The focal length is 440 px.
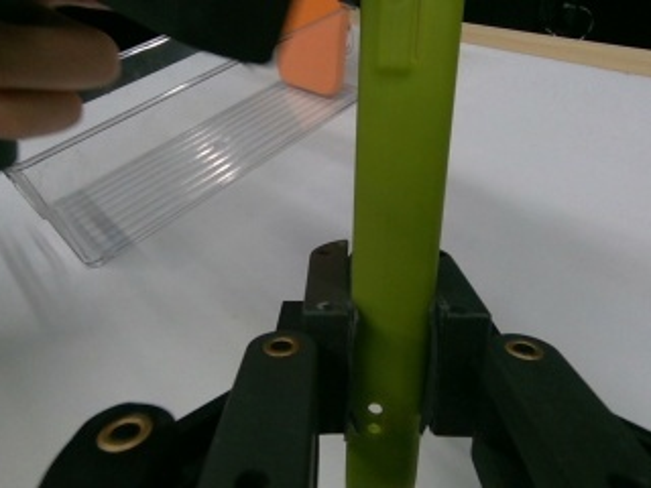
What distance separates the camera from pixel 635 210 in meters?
0.221

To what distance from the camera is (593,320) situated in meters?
0.184

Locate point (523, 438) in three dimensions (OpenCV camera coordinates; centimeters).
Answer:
(2.5, 2.4, 5.5)

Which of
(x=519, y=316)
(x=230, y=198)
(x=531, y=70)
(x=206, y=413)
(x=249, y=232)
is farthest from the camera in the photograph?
(x=531, y=70)

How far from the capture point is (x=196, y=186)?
12.10 inches

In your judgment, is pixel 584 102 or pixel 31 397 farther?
pixel 584 102

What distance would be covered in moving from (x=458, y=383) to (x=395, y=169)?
0.038 m

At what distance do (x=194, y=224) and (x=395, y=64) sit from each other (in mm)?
234

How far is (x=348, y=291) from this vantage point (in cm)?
8.2

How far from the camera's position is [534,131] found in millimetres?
284

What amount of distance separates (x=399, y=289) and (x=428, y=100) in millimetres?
31

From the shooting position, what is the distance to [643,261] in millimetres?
199

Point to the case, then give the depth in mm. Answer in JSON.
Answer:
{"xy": [405, 184], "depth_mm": 70}

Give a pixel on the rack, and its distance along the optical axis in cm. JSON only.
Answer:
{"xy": [178, 153], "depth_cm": 34.4}

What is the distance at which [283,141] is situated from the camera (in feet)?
1.071

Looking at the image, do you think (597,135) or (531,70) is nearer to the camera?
(597,135)

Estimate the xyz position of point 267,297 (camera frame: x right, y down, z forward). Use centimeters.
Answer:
(-2.9, 2.7, 22.5)

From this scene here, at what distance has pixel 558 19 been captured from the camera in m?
1.298

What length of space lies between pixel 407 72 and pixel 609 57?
1.378ft
